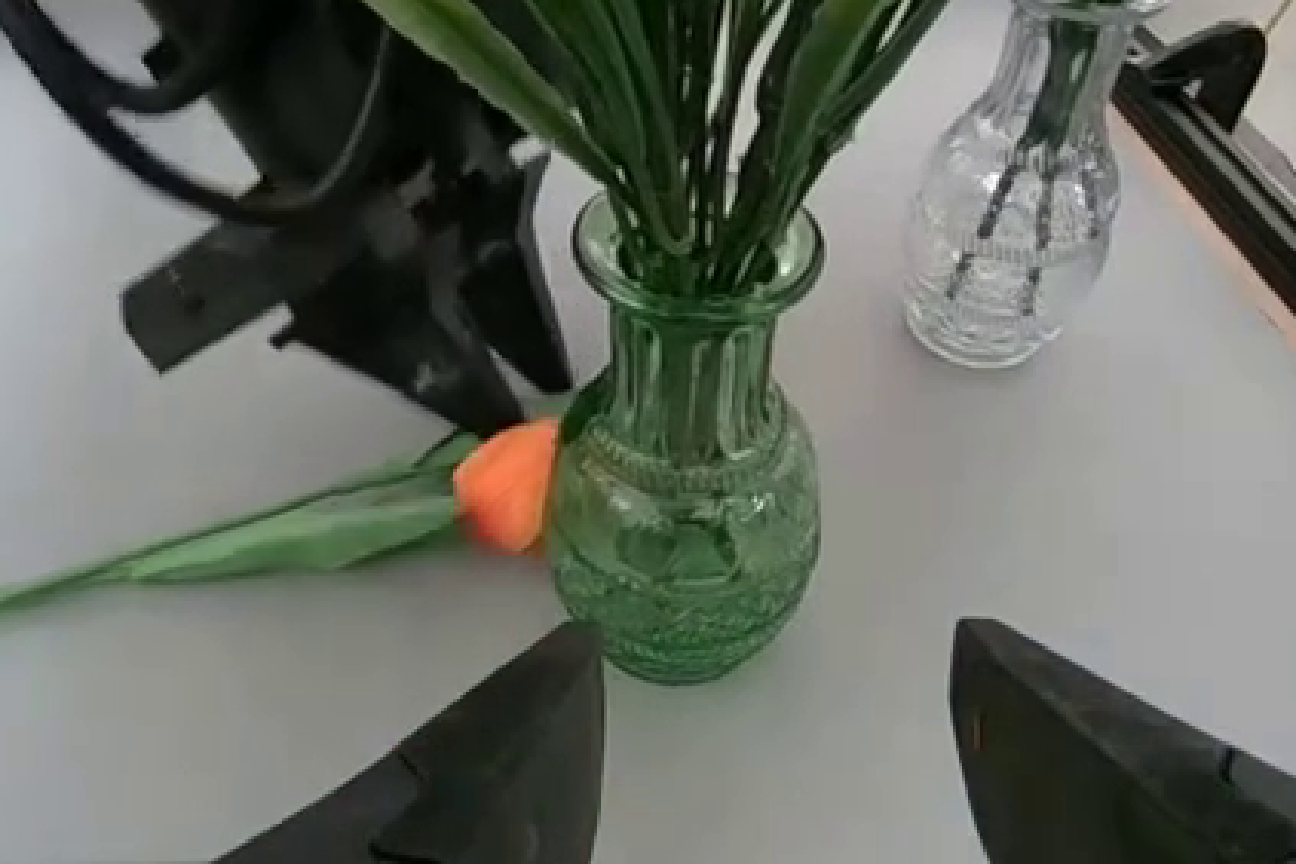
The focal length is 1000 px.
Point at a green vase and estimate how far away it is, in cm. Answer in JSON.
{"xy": [684, 479], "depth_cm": 22.7}
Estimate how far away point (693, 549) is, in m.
0.236
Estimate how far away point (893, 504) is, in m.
0.334
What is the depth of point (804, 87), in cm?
15.1
